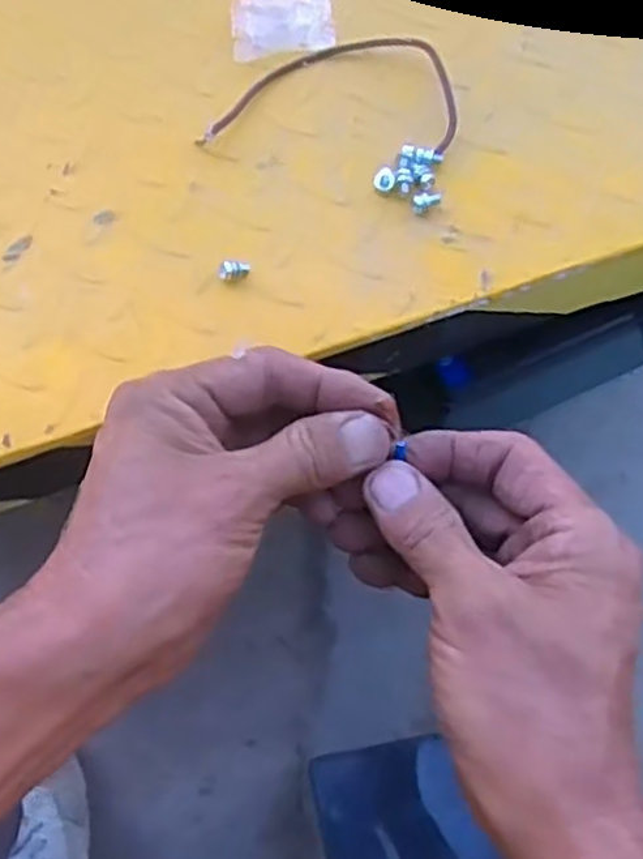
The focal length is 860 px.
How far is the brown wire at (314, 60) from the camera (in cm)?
39.9
